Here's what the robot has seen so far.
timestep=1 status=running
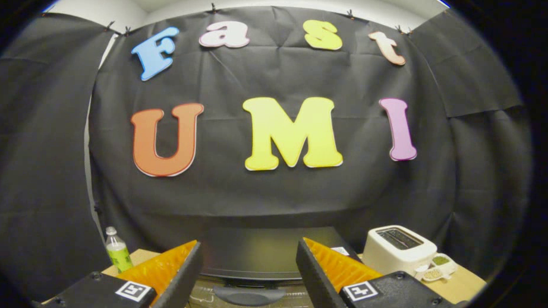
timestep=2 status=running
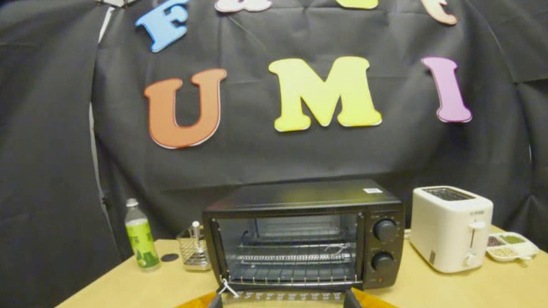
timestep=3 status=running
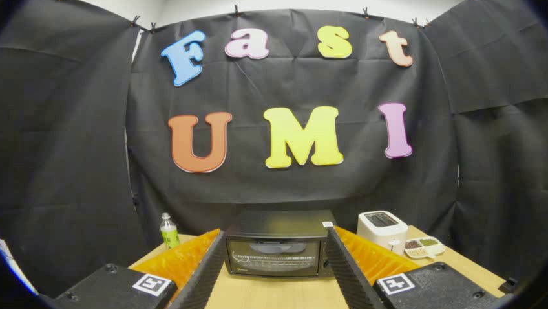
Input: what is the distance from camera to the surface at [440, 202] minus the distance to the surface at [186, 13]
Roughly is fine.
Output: That's about -8 inches.
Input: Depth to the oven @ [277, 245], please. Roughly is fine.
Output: The camera is 20 inches from the oven @ [277, 245].
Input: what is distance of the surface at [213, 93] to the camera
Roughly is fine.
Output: 36 inches.
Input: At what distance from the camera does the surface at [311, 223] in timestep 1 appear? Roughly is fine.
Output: Around 27 inches.
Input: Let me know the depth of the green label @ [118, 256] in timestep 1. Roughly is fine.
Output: Roughly 12 inches from the viewpoint.
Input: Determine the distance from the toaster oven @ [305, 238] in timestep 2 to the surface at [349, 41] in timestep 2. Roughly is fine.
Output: My estimate is 31 inches.
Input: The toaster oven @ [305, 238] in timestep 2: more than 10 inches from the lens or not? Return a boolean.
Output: True
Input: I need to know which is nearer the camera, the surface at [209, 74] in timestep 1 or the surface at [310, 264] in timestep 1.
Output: The surface at [310, 264] in timestep 1 sits closer.
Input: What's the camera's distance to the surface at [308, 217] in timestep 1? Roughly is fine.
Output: About 27 inches from the camera.
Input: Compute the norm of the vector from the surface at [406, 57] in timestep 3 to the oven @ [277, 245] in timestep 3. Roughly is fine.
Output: ~48 inches
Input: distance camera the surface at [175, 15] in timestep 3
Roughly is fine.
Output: Approximately 41 inches.
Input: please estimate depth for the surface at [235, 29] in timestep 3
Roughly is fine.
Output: It's 37 inches away.
